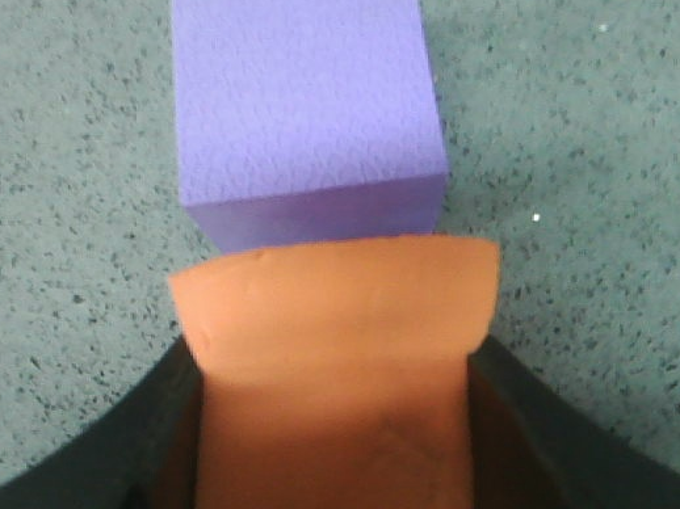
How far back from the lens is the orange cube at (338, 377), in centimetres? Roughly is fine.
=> 10 centimetres
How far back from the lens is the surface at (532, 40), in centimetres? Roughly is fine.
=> 21 centimetres
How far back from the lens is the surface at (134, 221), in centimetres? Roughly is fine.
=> 21 centimetres
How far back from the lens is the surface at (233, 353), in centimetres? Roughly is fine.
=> 10 centimetres
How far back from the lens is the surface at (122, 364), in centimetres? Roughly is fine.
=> 19 centimetres
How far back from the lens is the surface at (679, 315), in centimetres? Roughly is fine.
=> 19 centimetres
